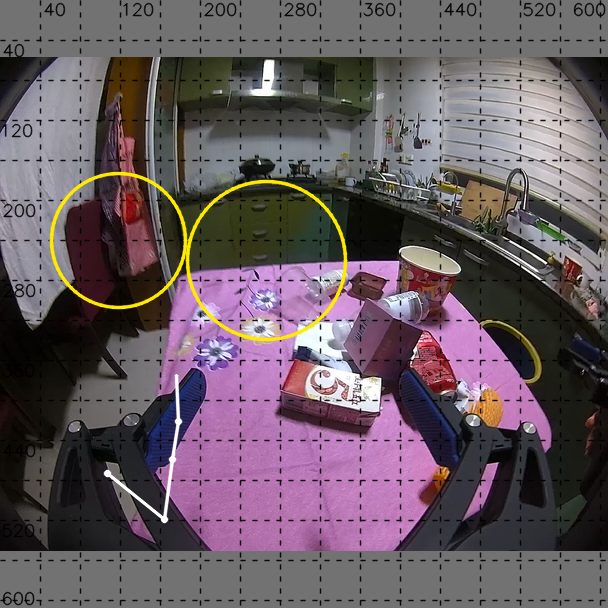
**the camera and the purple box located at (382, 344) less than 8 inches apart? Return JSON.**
{"estimate": false}

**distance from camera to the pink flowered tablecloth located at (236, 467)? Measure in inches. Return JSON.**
{"estimate_in": 8.0}

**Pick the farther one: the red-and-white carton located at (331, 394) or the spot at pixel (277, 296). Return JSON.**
{"estimate": "spot at pixel (277, 296)"}

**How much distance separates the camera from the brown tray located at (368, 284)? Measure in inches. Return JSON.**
{"estimate_in": 19.5}

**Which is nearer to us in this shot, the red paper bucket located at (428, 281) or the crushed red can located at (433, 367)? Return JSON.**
{"estimate": "crushed red can"}

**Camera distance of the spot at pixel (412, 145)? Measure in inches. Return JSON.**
{"estimate_in": 58.4}

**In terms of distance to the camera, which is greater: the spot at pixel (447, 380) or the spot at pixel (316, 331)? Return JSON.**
{"estimate": "spot at pixel (316, 331)"}

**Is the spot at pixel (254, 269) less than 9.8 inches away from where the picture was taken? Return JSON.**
{"estimate": false}

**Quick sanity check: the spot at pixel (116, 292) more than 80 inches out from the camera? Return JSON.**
{"estimate": false}

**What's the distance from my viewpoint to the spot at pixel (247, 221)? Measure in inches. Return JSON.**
{"estimate_in": 69.7}

